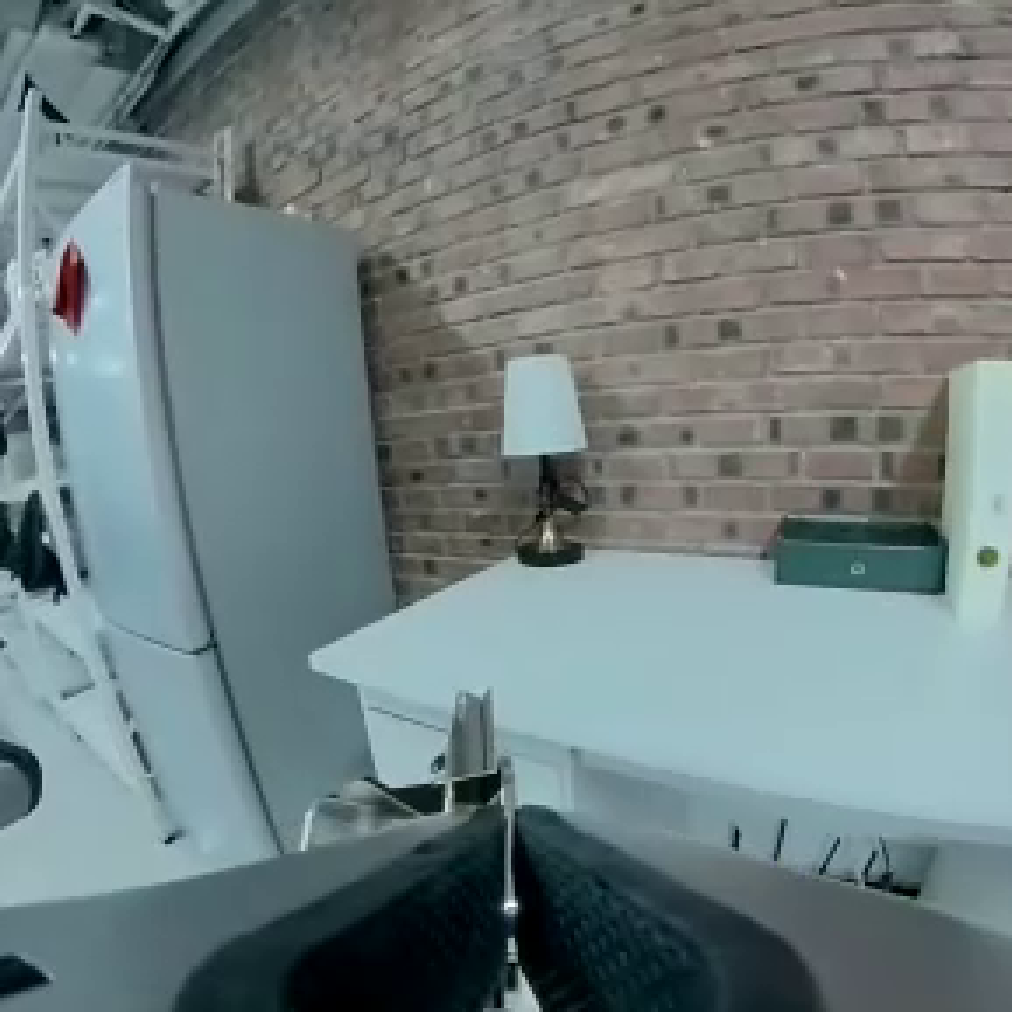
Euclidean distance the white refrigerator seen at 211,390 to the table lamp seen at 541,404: 23.3 inches
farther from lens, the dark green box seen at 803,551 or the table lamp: the table lamp
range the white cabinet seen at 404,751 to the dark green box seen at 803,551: 25.2 inches
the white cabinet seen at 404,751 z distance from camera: 26.6 inches
